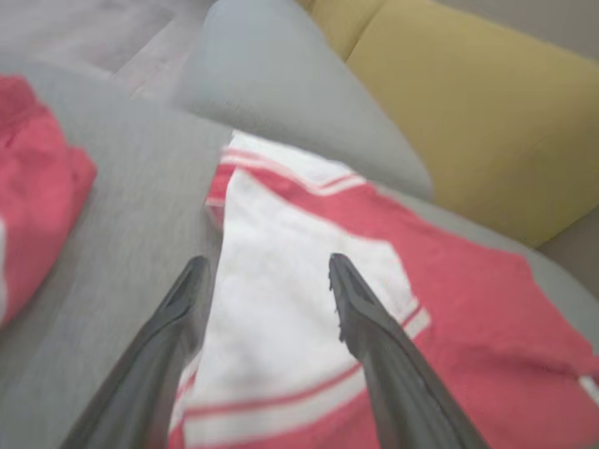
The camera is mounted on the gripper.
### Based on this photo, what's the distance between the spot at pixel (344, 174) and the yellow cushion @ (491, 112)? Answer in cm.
Around 57.3 centimetres.

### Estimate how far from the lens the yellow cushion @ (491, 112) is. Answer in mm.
The yellow cushion @ (491, 112) sits about 703 millimetres away.

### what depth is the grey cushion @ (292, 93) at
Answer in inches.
Estimated at 22.9 inches.

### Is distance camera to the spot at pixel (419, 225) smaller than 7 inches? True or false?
false

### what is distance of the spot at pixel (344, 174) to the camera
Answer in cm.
It's 31.2 centimetres away.

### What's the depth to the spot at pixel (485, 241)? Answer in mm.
About 478 millimetres from the camera.

